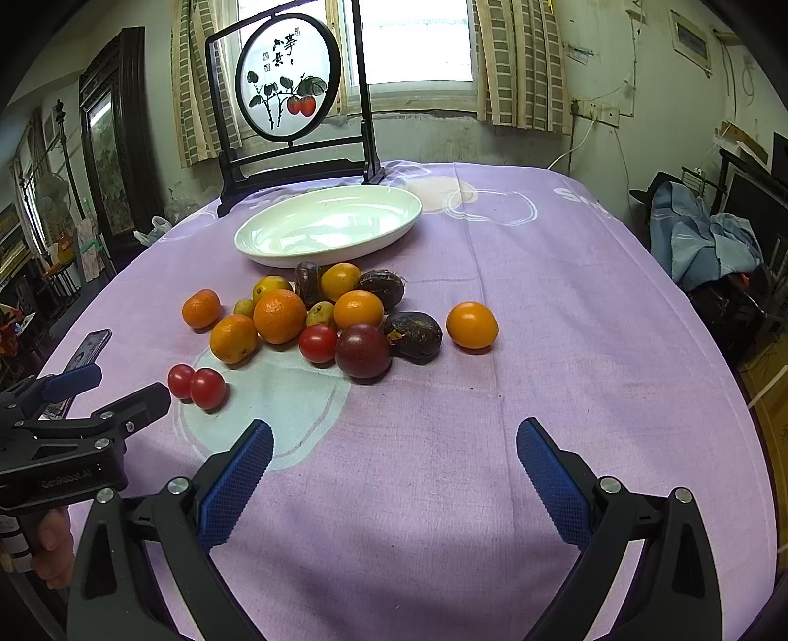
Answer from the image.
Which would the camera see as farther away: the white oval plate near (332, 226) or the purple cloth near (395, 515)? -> white oval plate
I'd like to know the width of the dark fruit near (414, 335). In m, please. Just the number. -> 0.043
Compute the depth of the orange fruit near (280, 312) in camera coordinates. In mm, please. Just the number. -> 226
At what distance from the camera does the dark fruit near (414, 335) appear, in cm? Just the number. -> 20.7
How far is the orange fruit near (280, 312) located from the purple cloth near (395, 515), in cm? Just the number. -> 16.7
